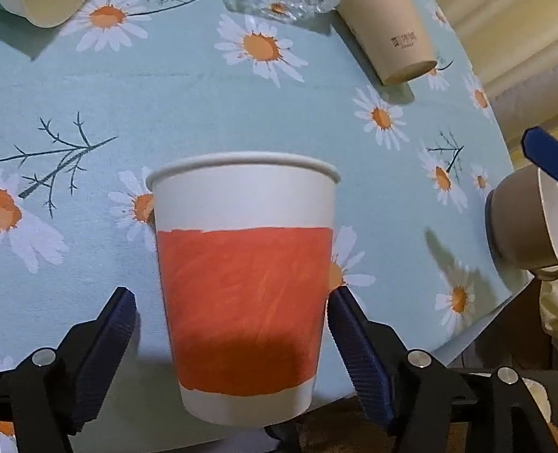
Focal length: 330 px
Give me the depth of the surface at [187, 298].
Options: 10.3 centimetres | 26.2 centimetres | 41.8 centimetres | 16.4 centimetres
10.3 centimetres
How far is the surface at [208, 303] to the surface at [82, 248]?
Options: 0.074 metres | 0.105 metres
0.074 metres
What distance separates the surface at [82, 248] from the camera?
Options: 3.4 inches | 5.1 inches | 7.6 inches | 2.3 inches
5.1 inches
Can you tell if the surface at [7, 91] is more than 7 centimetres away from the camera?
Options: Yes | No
Yes
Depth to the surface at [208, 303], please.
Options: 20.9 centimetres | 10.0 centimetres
10.0 centimetres
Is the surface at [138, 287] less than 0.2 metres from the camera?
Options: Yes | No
Yes
